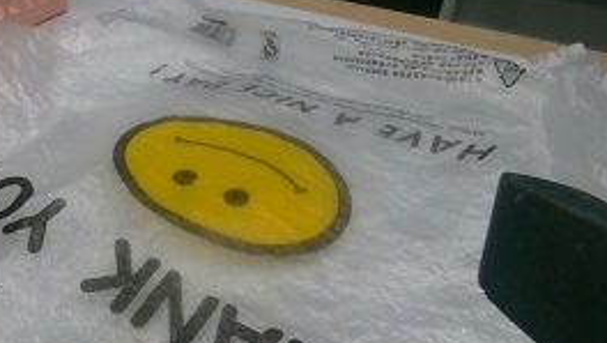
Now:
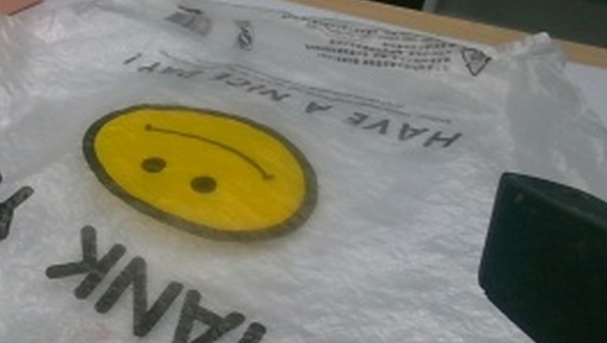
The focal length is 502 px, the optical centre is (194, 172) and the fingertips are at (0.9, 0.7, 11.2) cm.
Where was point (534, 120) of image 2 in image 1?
[572, 133]
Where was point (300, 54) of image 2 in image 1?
[327, 65]
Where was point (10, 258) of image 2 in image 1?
[44, 272]
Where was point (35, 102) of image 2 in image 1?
[63, 113]
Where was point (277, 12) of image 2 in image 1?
[303, 23]
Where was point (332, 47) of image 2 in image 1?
[360, 58]
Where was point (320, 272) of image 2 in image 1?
[357, 288]
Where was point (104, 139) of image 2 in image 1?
[134, 150]
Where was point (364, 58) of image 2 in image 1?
[393, 70]
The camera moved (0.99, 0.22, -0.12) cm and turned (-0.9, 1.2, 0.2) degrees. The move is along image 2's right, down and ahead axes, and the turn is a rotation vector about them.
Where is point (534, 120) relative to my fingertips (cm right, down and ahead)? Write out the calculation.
Match in image 1: (572, 133)
Lens distortion: small
With the camera's turn undone = (572, 133) rotated by (0.9, -1.2, -0.2) degrees = (556, 124)
Disparity in x = 556 - 534 = 22 px
Pixels from centre = 556 - 194 = 362 px
Depth = (focal length * move right - pixels from centre * move ahead) / disparity = (502 * 0.99 - 362 * (-0.12)) / 22 = (496.98 - (-43.44)) / 22 = 540.42 / 22 = 24.6 cm
Right of the camera: about 16.9 cm
Down from the camera: about -2.5 cm
Offset = (right, down, depth) - fingertips = (16.9, -2.5, 24.6) - (0.9, 0.7, 11.2) = (16.0, -3.2, 13.4) cm
Between the fingers? no
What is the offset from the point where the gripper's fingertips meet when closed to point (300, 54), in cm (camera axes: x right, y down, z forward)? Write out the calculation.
Match in image 1: (327, 65)
Lens distortion: small
With the camera's turn undone = (327, 65) rotated by (0.9, -1.2, -0.2) degrees = (316, 57)
Disparity in x = 316 - 300 = 16 px
Pixels from centre = 316 - 194 = 122 px
Depth = (focal length * move right - pixels from centre * move ahead) / disparity = (502 * 0.99 - 122 * (-0.12)) / 16 = (496.98 - (-14.64)) / 16 = 511.62 / 16 = 32.0 cm
Right of the camera = (x - centre x) * depth / focal length = (300 - 194) * 32.0 / 502 = 6.8 cm
Down from the camera = (y - centre y) * depth / focal length = (54 - 172) * 32.0 / 502 = -7.5 cm
Offset = (right, down, depth) - fingertips = (6.8, -7.5, 32.0) - (0.9, 0.7, 11.2) = (5.9, -8.2, 20.8) cm
Between the fingers? no
